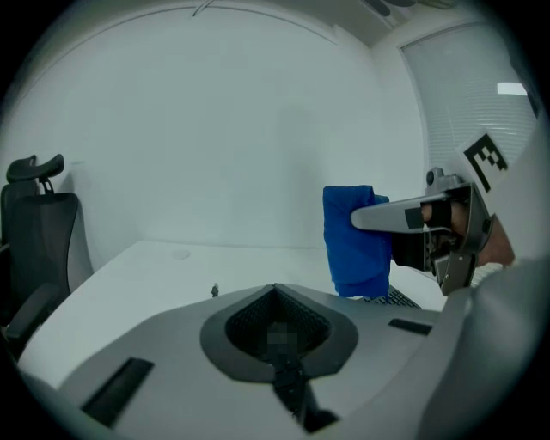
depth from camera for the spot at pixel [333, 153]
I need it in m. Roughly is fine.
0.51 m
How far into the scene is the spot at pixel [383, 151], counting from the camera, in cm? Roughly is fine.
61 cm
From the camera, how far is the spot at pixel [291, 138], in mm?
444 mm
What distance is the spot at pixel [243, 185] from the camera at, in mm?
436 mm
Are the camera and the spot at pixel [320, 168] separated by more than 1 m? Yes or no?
No
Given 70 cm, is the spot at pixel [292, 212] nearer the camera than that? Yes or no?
Yes
